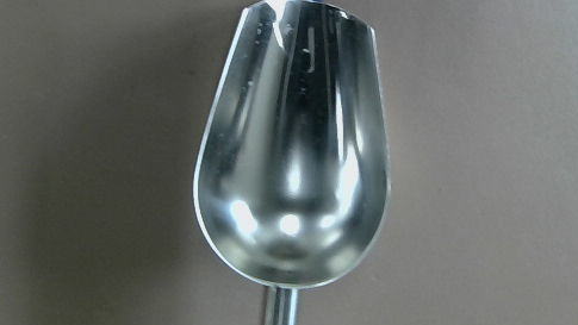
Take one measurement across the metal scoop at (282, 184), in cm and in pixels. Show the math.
Physical size: about 9.7 cm
Opposite edges: (196, 164), (384, 209)
Size in the image = sqrt((384 - 196)^2 + (209 - 164)^2) = 193 px
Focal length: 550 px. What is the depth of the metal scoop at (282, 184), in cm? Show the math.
Distance = focal length * physical size / size in the image = 550 * 9.7 / 193 = 27.6 cm
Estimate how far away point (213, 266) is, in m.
0.314
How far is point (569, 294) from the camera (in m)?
0.327
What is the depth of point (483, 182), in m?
0.321
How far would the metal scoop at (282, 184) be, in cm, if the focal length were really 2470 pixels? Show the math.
Distance = focal length * physical size / size in the image = 2470 * 9.7 / 193 = 124.1 cm
